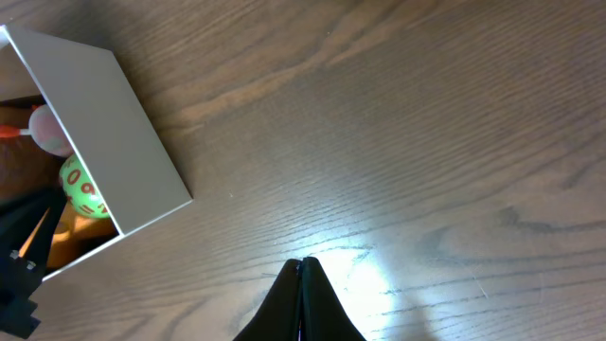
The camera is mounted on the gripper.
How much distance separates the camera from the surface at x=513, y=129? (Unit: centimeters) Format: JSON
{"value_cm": 26.1}
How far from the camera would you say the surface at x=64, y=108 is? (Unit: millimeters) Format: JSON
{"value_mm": 240}
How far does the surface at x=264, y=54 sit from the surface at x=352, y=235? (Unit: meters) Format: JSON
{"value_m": 0.196}
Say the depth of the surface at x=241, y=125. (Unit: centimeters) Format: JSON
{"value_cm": 31.1}
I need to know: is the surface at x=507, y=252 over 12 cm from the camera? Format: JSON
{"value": true}
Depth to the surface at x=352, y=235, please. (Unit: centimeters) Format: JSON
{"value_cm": 30.6}
